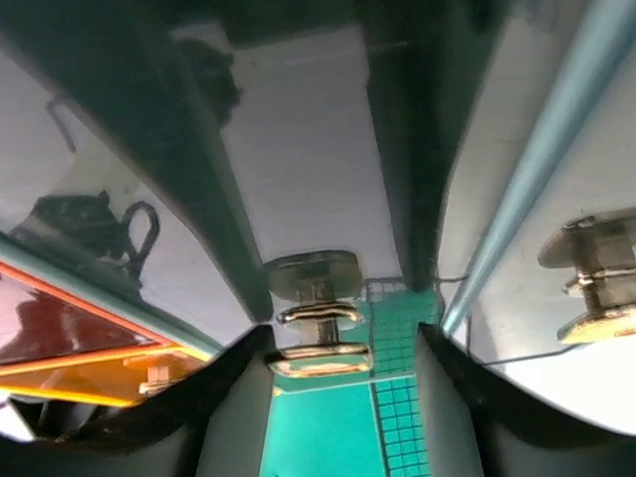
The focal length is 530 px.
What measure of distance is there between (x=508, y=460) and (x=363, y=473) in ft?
1.58

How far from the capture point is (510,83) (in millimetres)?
64

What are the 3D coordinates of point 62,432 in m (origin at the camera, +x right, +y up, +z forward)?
(-0.156, -0.118, 0.321)

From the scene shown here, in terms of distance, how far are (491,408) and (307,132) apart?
0.05 m

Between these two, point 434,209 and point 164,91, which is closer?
point 164,91

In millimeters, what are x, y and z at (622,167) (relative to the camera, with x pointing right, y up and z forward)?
(50, 12, 84)

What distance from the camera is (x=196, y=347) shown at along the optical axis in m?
0.17

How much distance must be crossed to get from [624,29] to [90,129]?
0.210 ft

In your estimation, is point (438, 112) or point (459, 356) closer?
point (438, 112)

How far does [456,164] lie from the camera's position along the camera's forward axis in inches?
3.19

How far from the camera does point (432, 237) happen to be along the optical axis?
0.349 ft

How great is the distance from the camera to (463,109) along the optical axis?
6.8 centimetres

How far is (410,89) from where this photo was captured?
6.4 centimetres

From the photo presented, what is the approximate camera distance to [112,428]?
0.240ft

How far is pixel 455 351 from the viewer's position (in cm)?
11.1

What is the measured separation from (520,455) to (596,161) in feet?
0.17

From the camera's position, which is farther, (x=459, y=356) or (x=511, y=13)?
(x=459, y=356)
